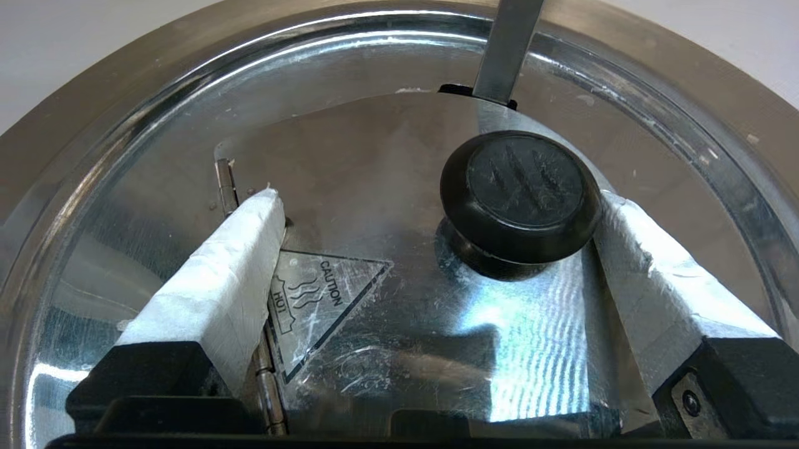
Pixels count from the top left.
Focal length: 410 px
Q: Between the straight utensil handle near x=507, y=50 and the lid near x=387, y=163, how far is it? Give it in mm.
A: Roughly 57 millimetres in a straight line.
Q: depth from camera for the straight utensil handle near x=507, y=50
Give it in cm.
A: It's 13.8 centimetres away.
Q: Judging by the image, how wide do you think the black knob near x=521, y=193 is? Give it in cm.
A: Looks like 4.3 centimetres.
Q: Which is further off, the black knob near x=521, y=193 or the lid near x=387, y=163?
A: I'd go with the lid.
